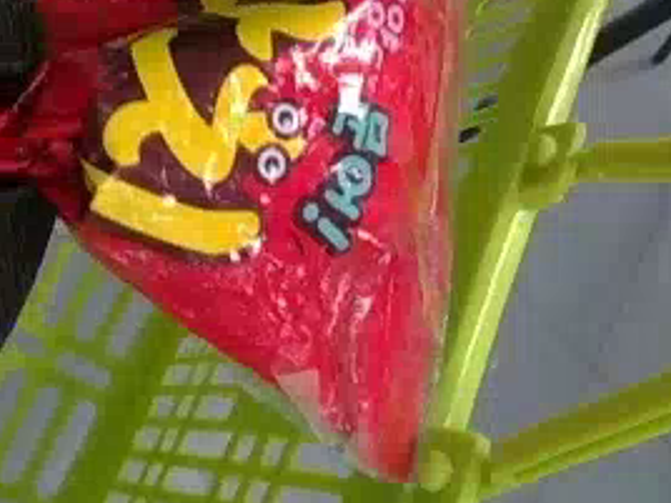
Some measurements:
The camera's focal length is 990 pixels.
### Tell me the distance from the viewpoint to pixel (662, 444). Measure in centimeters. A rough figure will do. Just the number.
160

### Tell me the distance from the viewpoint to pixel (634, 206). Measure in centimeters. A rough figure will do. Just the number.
174

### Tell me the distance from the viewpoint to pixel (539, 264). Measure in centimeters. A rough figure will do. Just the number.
158

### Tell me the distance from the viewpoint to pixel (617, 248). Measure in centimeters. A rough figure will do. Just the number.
168

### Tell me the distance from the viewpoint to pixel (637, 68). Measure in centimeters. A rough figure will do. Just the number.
185

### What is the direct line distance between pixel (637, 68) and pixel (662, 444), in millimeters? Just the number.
707

